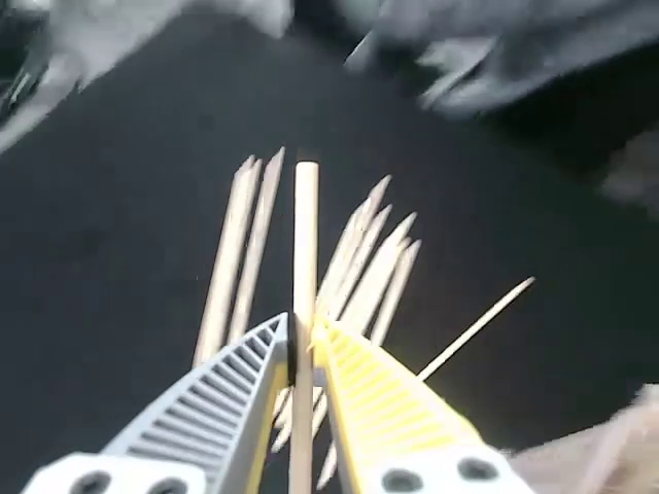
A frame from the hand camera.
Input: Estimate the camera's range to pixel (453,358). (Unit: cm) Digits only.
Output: 38.0
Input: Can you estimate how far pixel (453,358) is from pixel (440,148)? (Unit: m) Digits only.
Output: 0.228
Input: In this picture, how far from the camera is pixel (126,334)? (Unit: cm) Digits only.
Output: 37.2
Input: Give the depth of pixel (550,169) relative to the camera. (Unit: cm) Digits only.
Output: 49.3
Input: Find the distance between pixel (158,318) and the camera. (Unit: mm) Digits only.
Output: 381
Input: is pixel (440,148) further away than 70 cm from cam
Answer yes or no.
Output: no
